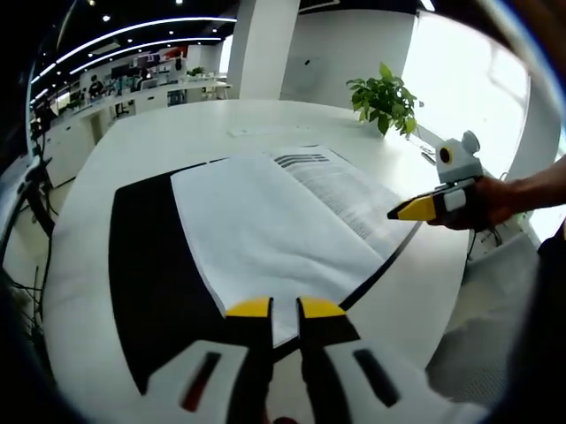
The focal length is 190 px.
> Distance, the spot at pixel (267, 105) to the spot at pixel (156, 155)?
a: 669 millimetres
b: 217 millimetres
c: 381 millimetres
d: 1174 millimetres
a: 669 millimetres
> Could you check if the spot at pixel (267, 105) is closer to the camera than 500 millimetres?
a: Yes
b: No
b: No
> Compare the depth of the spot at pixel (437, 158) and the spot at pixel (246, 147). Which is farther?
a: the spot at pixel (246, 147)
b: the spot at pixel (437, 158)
a: the spot at pixel (246, 147)
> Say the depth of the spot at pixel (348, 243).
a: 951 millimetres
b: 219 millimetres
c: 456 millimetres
b: 219 millimetres
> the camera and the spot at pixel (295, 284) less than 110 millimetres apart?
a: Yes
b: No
b: No
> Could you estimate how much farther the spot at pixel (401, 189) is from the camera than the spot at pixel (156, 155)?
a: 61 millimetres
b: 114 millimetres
a: 61 millimetres
